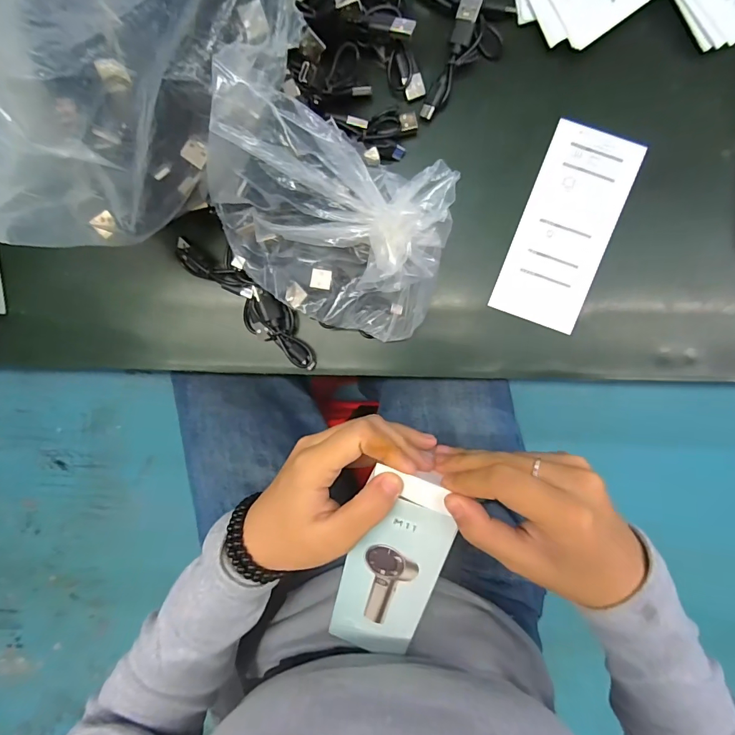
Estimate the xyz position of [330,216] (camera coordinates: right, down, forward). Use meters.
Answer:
(-0.019, -0.076, 0.211)

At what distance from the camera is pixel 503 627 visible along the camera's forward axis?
0.355 m

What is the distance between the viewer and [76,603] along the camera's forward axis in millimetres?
1157

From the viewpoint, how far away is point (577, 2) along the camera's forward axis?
0.779 ft

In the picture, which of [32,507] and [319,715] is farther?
[32,507]

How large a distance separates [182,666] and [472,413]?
30.7 centimetres

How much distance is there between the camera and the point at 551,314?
0.868ft

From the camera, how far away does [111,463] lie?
1.107 meters

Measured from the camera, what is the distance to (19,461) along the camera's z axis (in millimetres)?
1106

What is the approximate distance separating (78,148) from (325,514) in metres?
0.209

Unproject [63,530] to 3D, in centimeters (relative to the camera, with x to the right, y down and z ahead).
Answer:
(-82.3, 44.2, 113.0)

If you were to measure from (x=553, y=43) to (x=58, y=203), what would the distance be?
28.4 centimetres

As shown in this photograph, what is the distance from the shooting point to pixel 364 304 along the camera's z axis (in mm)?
252

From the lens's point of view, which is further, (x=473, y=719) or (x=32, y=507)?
(x=32, y=507)

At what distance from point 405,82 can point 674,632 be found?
0.350m

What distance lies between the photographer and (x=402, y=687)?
238mm

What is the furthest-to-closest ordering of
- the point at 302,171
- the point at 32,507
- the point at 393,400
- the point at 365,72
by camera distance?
the point at 32,507 > the point at 393,400 > the point at 365,72 > the point at 302,171

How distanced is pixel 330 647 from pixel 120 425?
98.1 cm

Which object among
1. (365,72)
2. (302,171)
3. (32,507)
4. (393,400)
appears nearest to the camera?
(302,171)

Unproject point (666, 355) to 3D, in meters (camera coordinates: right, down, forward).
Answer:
(0.190, -0.008, 0.266)

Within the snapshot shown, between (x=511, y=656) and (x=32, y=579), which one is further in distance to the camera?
(x=32, y=579)

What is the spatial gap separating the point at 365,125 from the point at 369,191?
7.2cm

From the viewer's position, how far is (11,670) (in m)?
1.134
